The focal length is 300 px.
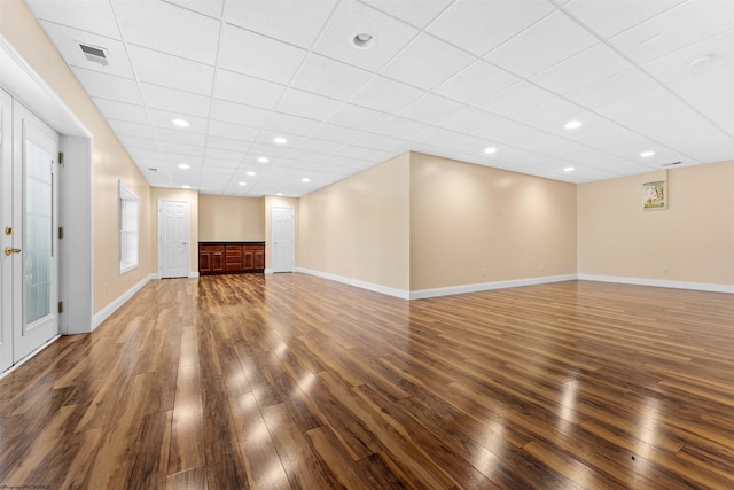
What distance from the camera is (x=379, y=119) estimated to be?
407cm

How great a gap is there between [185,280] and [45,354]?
609 centimetres

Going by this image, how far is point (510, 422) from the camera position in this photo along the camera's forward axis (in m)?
1.67

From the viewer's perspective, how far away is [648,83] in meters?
3.14

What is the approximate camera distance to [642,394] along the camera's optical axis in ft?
6.57

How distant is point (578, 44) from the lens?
8.32 ft

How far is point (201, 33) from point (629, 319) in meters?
5.68

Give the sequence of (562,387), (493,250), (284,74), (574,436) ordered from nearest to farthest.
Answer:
(574,436) < (562,387) < (284,74) < (493,250)

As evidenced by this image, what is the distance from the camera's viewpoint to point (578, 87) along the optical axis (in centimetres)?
324

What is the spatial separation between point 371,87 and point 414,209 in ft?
8.62

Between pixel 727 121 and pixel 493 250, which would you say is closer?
pixel 727 121

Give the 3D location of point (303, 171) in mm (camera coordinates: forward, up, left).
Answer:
(6996, 1712, 1485)

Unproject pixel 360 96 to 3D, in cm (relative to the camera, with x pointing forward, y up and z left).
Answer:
(344, 169, 7)

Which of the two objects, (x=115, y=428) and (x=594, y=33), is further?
(x=594, y=33)

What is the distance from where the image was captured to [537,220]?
7.55 m

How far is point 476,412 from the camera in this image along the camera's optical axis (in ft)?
5.83

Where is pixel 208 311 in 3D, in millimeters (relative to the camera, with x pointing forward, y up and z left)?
(4445, -986, 2354)

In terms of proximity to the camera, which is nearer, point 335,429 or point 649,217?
point 335,429

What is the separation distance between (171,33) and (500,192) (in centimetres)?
640

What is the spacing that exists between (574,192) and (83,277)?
10.5 meters

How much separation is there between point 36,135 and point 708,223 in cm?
1093

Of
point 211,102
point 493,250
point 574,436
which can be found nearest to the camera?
point 574,436

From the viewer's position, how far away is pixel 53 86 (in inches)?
98.7
